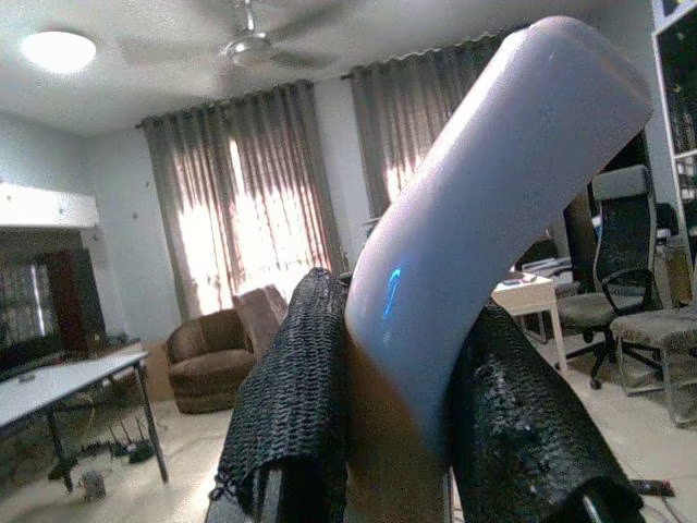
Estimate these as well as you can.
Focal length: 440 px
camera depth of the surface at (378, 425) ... 7.4 cm.
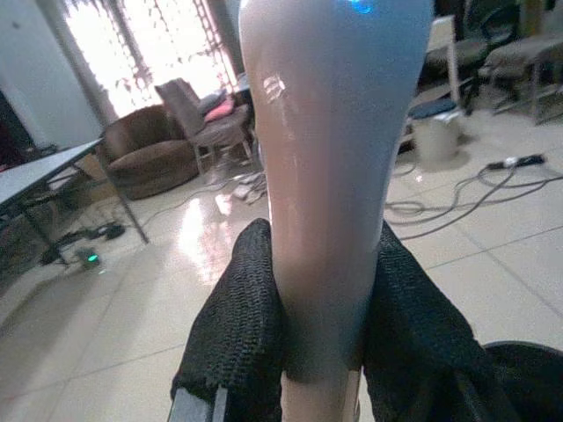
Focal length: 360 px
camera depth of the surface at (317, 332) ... 6.8 cm.
